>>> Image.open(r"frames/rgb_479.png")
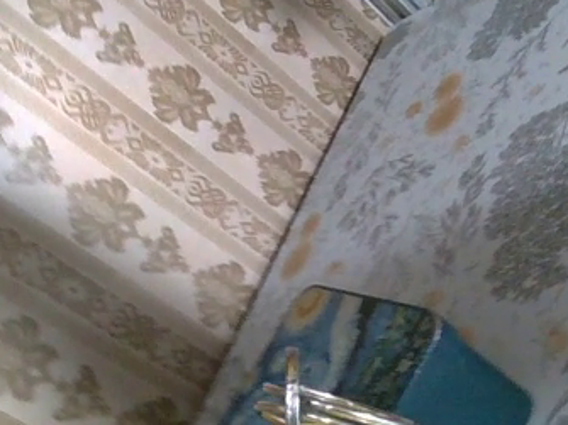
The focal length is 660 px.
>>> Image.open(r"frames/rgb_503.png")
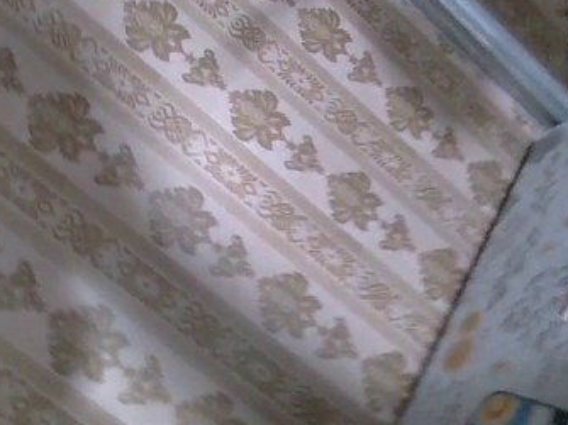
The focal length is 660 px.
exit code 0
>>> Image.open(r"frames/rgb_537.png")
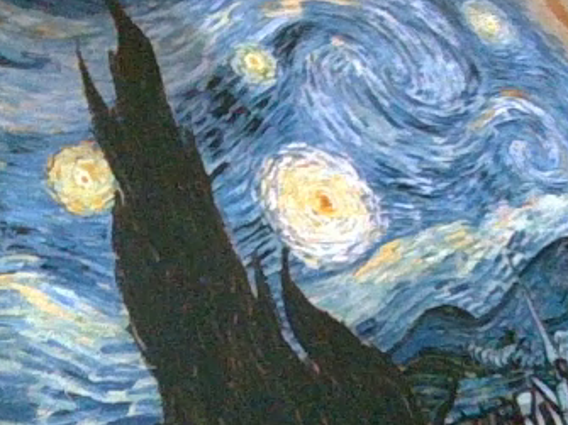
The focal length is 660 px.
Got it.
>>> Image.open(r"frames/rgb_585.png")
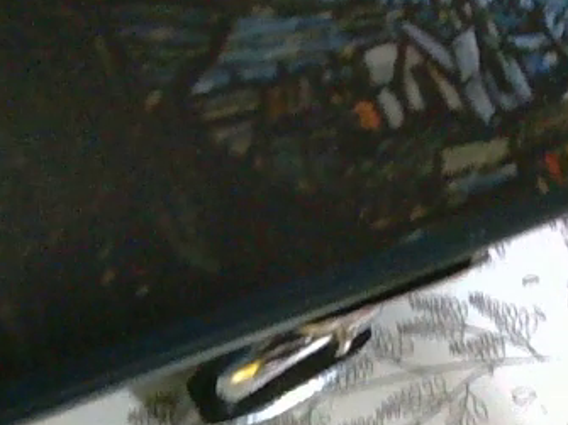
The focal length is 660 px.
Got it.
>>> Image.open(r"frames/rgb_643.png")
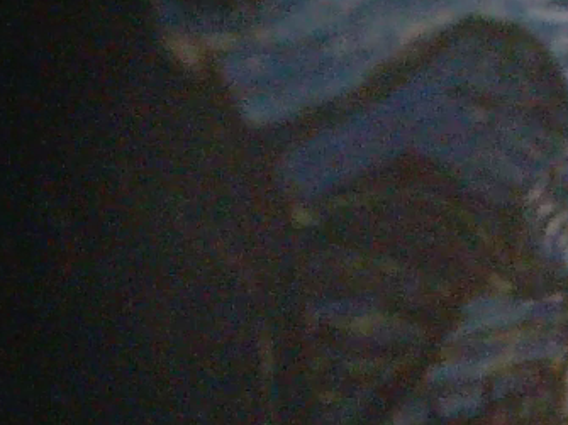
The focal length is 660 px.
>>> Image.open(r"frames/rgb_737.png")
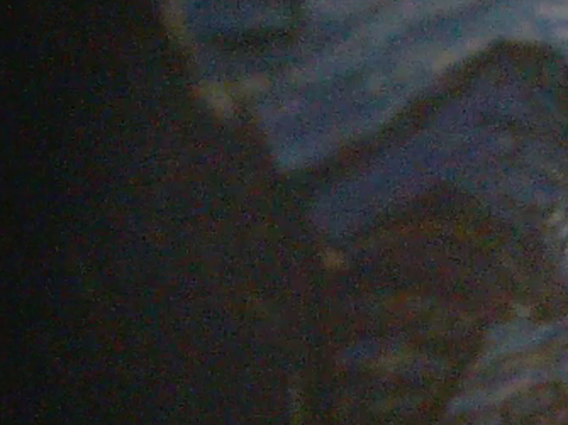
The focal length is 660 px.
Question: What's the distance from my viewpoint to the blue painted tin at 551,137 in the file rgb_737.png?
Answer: Looks like 0.053 meters.

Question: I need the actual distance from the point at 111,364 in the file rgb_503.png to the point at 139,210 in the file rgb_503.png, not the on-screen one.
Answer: I get 0.142 meters.

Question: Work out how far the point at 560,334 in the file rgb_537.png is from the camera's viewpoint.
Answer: The point at 560,334 in the file rgb_537.png sits about 0.126 meters away.

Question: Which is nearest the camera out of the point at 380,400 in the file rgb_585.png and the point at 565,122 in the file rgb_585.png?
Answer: Pretty sure it's the point at 565,122 in the file rgb_585.png.

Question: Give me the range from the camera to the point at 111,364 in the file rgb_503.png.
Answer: Roughly 0.569 meters.

